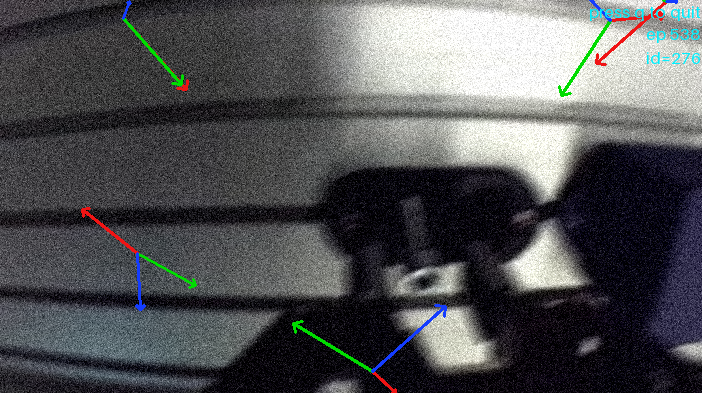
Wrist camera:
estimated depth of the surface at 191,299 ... 24.0 cm.
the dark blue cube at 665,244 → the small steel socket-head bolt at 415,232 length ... 10.6 cm.
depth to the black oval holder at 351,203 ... 21.0 cm.
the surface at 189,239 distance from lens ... 22.3 cm.
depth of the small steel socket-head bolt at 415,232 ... 19.1 cm.
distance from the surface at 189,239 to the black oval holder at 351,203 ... 8.3 cm.
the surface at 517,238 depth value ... 21.2 cm.
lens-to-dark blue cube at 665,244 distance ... 15.9 cm.
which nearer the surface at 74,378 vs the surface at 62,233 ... The surface at 62,233.
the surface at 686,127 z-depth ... 21.3 cm.
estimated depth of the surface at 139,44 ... 18.9 cm.
